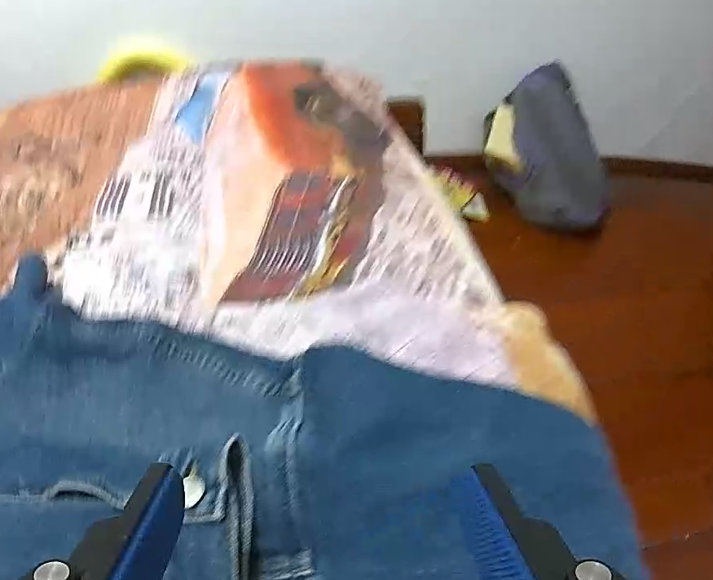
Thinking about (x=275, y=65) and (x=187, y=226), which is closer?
(x=187, y=226)

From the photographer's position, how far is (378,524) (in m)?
0.21

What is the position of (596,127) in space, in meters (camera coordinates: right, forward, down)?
(0.814, 1.505, -0.564)

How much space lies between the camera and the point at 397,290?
402mm

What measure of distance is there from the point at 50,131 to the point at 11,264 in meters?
0.24

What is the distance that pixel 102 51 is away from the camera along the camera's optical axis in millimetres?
1212

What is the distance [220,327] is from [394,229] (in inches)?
8.79

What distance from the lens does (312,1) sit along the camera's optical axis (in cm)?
120.9

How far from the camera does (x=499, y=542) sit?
0.274ft

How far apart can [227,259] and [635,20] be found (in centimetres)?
152.7

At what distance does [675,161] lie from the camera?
1.58m

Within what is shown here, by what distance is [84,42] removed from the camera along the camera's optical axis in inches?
46.59

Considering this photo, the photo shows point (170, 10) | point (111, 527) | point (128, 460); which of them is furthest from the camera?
point (170, 10)

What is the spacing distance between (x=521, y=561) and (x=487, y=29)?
58.92 inches

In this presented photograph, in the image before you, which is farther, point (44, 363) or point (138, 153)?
point (138, 153)

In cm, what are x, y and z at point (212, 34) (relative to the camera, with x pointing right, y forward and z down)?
(-38.4, 124.2, -72.8)

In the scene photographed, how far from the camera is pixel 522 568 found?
73 millimetres
